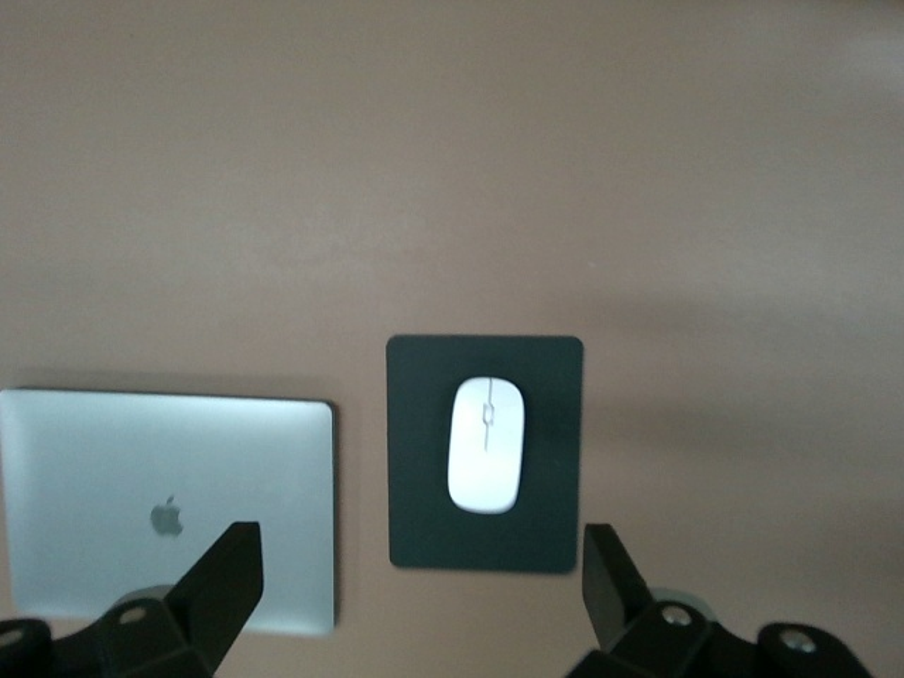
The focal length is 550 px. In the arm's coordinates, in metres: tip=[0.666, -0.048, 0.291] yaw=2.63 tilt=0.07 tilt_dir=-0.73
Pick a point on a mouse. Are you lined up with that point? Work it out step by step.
Mouse: at (488, 410)
Going straight down, the gripper lands at: (466, 396)
Offset right in the picture ~ 0.017 m
Offset up in the picture ~ -0.011 m
Picture right, in the arm's axes = (cos(yaw), sin(yaw)) = (cos(2.63), sin(2.63)) = (-0.872, 0.490)
Picture up, in the arm's axes = (-sin(yaw), cos(yaw)) = (-0.490, -0.872)
Move = offset right * picture right + offset up * picture up = 0.017 * (-0.872, 0.490) + (-0.011) * (-0.490, -0.872) = (-0.009, 0.018) m
Goal = tip + move = (0.666, -0.048) + (-0.009, 0.018) = (0.657, -0.030) m
Length of the move = sqrt((-0.009)**2 + 0.018**2) = 0.02012 m
Lined up (within 0.02 m)? 0.02012 >= 0.02, so no
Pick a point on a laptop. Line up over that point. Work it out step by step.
Laptop: at (123, 483)
Going straight down, the gripper lands at: (466, 396)
Offset right in the picture ~ -0.306 m
Offset up in the picture ~ -0.078 m
Picture right, in the arm's axes = (cos(yaw), sin(yaw)) = (cos(2.63), sin(2.63)) = (-0.872, 0.490)
Picture up, in the arm's axes = (-sin(yaw), cos(yaw)) = (-0.490, -0.872)
Move = offset right * picture right + offset up * picture up = -0.306 * (-0.872, 0.490) + (-0.078) * (-0.490, -0.872) = (0.305, -0.082) m
Goal = tip + move = (0.666, -0.048) + (0.305, -0.082) = (0.971, -0.130) m
Length of the move = sqrt(0.305**2 + (-0.082)**2) = 0.316 m
Lined up already (within 0.02 m)? 0.316 >= 0.02, so no
